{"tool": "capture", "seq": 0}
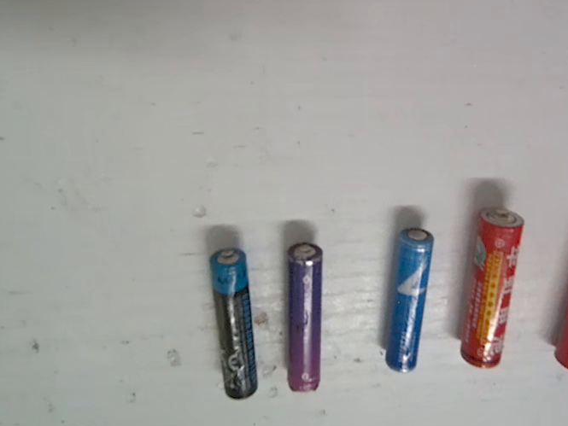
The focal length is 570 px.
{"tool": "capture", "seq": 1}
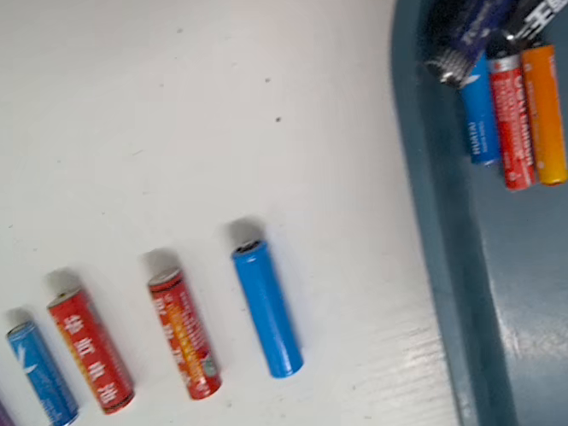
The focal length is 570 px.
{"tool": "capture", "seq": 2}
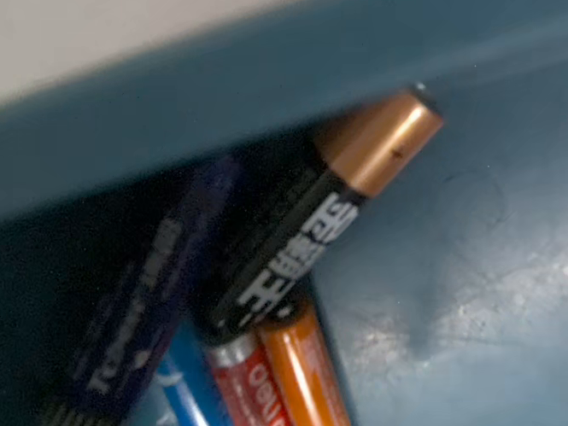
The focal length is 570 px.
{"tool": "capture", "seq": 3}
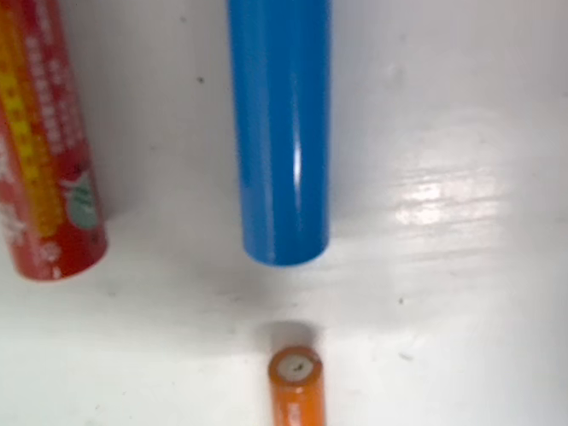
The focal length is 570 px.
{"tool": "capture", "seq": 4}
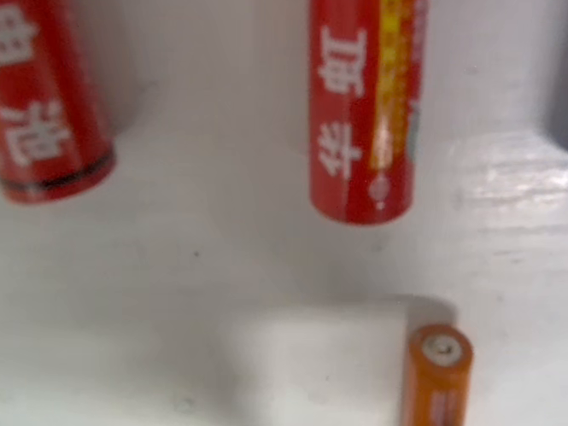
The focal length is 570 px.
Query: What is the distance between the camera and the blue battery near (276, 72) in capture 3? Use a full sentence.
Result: The blue battery near (276, 72) in capture 3 lies at roughly 2.9 inches from the camera.
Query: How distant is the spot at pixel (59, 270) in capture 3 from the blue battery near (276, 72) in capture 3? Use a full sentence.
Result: From the blue battery near (276, 72) in capture 3 to the spot at pixel (59, 270) in capture 3 it is 1.7 inches.
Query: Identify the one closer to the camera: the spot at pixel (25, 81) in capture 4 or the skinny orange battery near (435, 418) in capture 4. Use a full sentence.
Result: Of the spot at pixel (25, 81) in capture 4 and the skinny orange battery near (435, 418) in capture 4, the shallower in depth is the spot at pixel (25, 81) in capture 4.
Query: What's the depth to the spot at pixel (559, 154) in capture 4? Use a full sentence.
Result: The camera's distance to the spot at pixel (559, 154) in capture 4 comes out to 2.9 inches.
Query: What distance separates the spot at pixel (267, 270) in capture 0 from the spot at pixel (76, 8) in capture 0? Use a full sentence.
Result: The direct distance between the spot at pixel (267, 270) in capture 0 and the spot at pixel (76, 8) in capture 0 works out to 3.2 inches.
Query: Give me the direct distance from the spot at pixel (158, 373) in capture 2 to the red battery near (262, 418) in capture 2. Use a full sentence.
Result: From the spot at pixel (158, 373) in capture 2 to the red battery near (262, 418) in capture 2 it is 0.9 inches.
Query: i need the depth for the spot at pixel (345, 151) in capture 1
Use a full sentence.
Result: The camera is separated from the spot at pixel (345, 151) in capture 1 by 8.0 inches.
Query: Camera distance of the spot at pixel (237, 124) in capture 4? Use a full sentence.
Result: The distance from the camera to the spot at pixel (237, 124) in capture 4 is 3.0 inches.
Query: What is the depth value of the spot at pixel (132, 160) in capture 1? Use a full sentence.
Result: The z-distance from the camera to the spot at pixel (132, 160) in capture 1 is 8.7 inches.
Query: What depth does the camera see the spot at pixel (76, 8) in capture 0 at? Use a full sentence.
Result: The estimated depth of the spot at pixel (76, 8) in capture 0 from the camera is 5.5 inches.
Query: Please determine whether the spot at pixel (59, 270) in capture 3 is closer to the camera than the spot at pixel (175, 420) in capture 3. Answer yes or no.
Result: Yes
